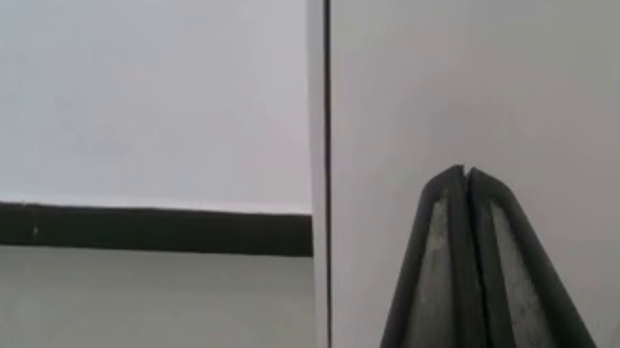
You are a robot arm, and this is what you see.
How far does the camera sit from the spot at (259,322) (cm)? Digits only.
68.7
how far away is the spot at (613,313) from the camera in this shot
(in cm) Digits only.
42.1
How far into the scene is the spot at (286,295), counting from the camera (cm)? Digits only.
71.2
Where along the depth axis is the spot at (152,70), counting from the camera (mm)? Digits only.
631
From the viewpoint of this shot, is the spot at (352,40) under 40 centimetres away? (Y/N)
Y
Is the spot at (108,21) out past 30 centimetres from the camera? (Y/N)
Y
